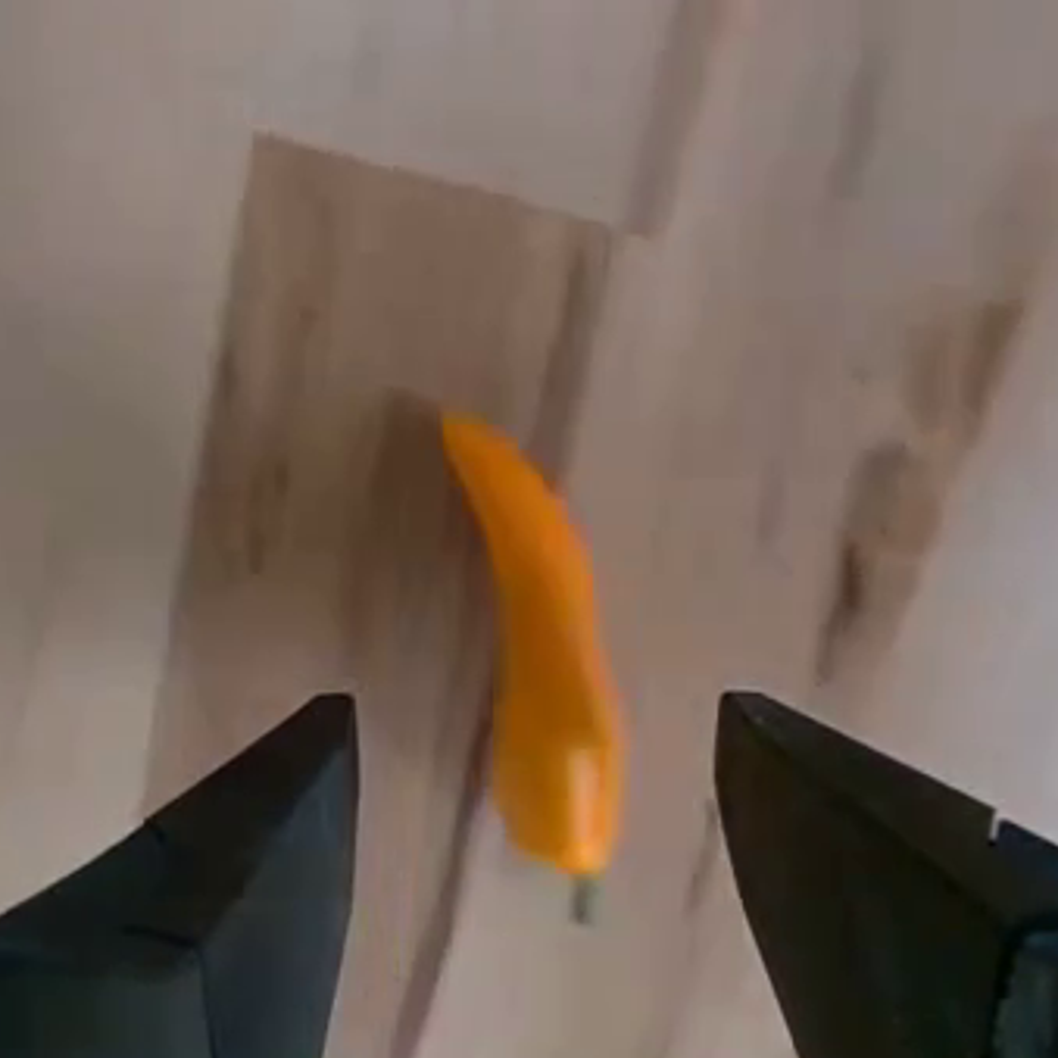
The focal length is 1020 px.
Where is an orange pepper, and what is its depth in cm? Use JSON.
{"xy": [535, 644], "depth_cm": 12.3}
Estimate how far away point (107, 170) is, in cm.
11.0
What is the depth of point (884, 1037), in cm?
7.4
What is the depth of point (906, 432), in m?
0.13
